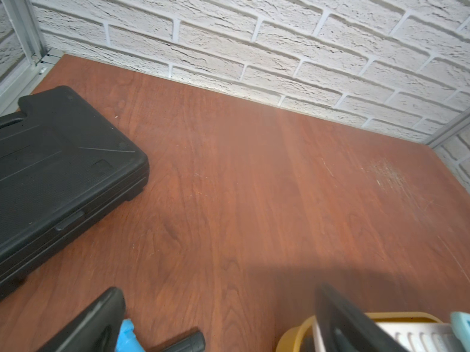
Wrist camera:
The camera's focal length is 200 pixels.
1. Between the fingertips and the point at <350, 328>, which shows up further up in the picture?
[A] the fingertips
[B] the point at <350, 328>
[A]
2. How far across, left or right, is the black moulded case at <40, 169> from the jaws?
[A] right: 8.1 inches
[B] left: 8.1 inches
[B]
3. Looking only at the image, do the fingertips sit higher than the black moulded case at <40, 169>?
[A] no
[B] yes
[A]
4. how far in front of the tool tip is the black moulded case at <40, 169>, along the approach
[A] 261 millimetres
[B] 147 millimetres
[B]
